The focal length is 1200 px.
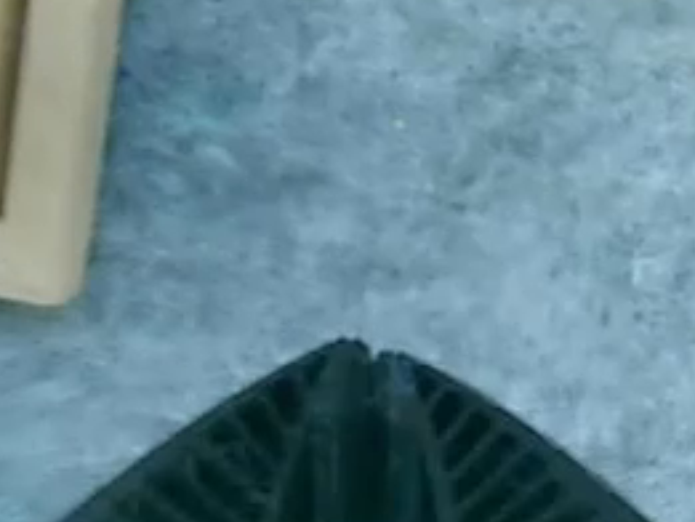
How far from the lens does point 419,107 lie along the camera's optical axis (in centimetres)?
16.2

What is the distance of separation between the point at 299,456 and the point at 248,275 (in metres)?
0.06

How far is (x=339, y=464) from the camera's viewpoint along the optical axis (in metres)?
0.12

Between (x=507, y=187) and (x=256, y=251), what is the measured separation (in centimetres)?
3.6

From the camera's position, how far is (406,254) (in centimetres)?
16.6

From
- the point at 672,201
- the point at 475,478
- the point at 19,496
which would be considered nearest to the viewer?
the point at 475,478

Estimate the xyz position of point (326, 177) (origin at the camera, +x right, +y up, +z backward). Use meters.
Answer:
(-0.003, 0.012, -0.166)

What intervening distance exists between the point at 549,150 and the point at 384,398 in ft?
0.17

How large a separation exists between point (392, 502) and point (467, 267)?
0.05 meters

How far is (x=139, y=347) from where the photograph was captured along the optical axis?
0.17 metres

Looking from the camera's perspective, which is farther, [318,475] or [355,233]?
[355,233]

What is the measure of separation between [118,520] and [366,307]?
7.2 cm

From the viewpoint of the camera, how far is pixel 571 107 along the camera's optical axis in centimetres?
15.9

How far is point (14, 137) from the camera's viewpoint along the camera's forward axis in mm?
163

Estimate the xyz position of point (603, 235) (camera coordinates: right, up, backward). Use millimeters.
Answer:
(35, 3, -162)

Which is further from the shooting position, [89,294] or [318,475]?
[89,294]

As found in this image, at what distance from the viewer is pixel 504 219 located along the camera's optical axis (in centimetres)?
16.3

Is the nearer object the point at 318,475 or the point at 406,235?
the point at 318,475

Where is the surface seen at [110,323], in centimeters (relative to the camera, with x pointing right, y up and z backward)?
(-3.3, -0.9, -17.5)

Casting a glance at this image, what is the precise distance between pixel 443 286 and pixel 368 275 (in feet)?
0.03

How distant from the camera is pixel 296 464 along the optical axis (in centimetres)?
11.1

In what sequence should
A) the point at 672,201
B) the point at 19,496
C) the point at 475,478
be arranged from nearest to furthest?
the point at 475,478 → the point at 672,201 → the point at 19,496

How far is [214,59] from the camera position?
0.17 meters
